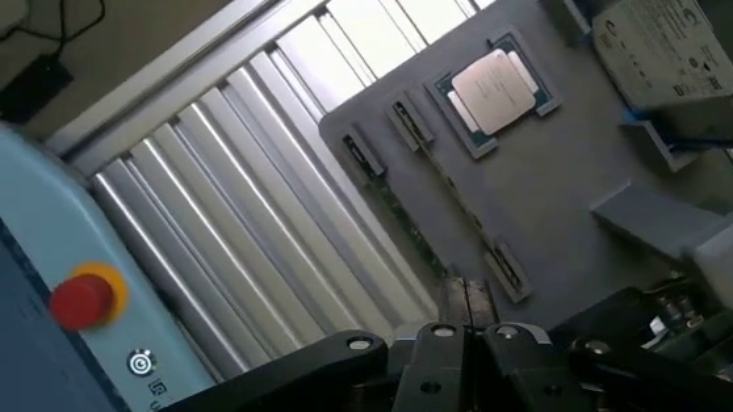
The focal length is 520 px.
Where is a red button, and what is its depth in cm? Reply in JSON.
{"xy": [86, 295], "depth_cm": 28.4}
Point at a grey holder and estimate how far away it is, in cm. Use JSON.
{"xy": [552, 184], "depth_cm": 32.9}
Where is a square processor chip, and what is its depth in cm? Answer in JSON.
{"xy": [493, 91], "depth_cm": 31.2}
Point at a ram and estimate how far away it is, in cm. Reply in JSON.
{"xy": [402, 215], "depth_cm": 33.3}
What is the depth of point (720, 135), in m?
0.247
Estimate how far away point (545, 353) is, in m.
0.100
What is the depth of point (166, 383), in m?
0.306
